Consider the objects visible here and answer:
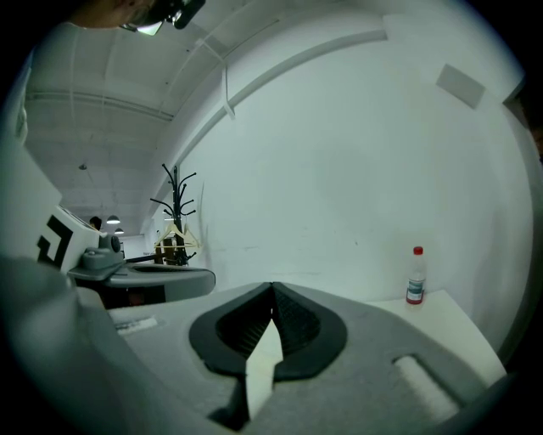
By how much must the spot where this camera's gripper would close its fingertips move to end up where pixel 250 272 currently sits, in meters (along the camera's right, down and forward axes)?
(-0.122, 0.306, 0.660)

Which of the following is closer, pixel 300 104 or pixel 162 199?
pixel 300 104

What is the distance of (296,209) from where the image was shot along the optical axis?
1.975ft

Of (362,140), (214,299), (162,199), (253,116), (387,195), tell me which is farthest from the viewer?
(162,199)

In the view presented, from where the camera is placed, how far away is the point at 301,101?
559mm

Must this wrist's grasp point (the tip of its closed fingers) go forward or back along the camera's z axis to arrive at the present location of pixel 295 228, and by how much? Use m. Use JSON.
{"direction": "forward", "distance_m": 0.499}

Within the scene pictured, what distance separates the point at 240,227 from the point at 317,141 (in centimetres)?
65.2

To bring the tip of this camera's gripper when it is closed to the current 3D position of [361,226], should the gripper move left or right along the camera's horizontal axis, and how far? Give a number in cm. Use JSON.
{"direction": "right", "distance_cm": 36.2}

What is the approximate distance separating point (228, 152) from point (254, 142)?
259 millimetres

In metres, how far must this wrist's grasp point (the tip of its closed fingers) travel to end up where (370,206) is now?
0.513

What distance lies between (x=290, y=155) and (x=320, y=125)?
0.678 feet

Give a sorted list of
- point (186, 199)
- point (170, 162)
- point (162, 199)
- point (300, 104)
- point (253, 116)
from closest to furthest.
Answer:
point (300, 104) < point (253, 116) < point (186, 199) < point (170, 162) < point (162, 199)

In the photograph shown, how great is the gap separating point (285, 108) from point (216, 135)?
27.00 inches

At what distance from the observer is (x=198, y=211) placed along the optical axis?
3.706 ft

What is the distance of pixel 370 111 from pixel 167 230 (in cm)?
137.4

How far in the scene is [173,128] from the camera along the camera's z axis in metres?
1.738

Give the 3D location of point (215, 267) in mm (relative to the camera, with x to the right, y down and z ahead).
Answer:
(-462, 433, 986)

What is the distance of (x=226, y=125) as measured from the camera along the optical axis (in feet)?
2.987

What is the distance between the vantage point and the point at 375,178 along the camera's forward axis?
1.345ft

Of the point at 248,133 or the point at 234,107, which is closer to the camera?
the point at 248,133

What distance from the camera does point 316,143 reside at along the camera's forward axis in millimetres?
535

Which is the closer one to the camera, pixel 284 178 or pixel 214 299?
pixel 214 299

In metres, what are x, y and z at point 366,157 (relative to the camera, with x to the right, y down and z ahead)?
(0.386, -0.233, 0.422)

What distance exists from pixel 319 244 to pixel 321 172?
0.320 metres

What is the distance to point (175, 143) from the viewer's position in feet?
5.131

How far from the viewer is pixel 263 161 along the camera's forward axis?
27.77 inches

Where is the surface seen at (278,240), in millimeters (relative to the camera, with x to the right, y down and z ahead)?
(39, 127, 656)
